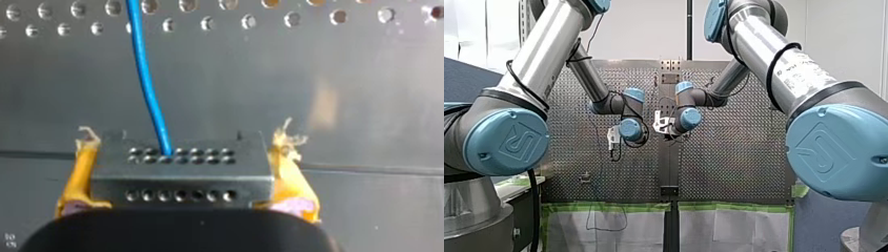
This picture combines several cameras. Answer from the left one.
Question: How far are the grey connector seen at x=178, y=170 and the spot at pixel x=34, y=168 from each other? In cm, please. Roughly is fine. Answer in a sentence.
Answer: The grey connector seen at x=178, y=170 and the spot at pixel x=34, y=168 sit about 19 centimetres from each other.

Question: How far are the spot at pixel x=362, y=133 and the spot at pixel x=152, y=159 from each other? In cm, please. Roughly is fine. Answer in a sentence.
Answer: The spot at pixel x=362, y=133 and the spot at pixel x=152, y=159 sit about 14 centimetres from each other.

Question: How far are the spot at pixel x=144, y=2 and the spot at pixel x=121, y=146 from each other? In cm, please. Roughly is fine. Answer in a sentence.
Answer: The spot at pixel x=144, y=2 and the spot at pixel x=121, y=146 sit about 14 centimetres from each other.

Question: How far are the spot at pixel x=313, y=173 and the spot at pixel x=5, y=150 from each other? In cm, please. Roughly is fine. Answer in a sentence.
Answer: The spot at pixel x=313, y=173 and the spot at pixel x=5, y=150 sit about 18 centimetres from each other.

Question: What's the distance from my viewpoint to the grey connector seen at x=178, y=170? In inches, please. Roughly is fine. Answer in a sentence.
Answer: The grey connector seen at x=178, y=170 has a depth from the camera of 4 inches.

